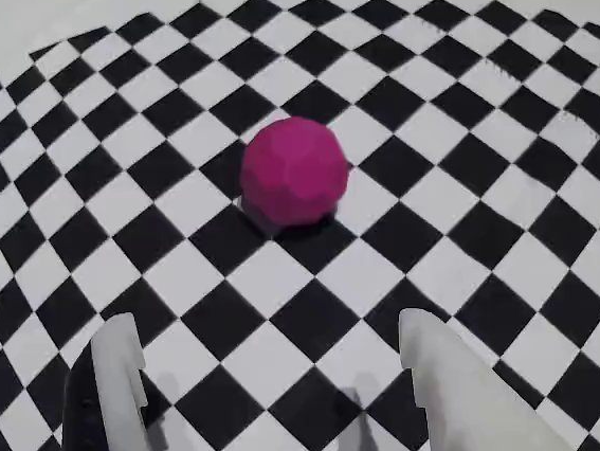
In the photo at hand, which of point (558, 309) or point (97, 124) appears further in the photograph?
point (97, 124)

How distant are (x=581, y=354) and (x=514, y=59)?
129mm

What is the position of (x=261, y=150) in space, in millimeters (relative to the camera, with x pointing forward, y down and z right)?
(172, -22, -11)

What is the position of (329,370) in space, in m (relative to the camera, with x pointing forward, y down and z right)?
(0.168, 0.043, 0.008)

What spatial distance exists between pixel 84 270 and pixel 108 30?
13.0cm

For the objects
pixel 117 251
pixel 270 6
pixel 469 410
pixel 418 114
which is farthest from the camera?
pixel 270 6

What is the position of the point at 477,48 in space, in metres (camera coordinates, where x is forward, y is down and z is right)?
(0.230, -0.077, 0.075)

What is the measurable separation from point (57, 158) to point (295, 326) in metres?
0.122

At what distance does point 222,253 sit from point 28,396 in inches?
3.43

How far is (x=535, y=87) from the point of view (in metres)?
0.218

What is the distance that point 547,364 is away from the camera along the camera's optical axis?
6.42 inches

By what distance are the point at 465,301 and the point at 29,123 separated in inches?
7.69

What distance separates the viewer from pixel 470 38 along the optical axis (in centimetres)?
23.3

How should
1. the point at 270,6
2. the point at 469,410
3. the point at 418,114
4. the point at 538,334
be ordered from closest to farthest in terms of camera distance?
the point at 469,410
the point at 538,334
the point at 418,114
the point at 270,6

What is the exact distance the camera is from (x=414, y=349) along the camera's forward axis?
0.339ft

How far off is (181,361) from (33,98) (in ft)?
0.488

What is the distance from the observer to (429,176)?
0.199m

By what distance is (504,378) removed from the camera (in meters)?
0.163

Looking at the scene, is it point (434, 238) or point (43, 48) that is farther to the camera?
point (43, 48)

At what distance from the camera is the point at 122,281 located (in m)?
0.186

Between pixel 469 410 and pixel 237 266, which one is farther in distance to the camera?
pixel 237 266

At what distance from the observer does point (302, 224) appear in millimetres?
192

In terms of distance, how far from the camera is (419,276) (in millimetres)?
181
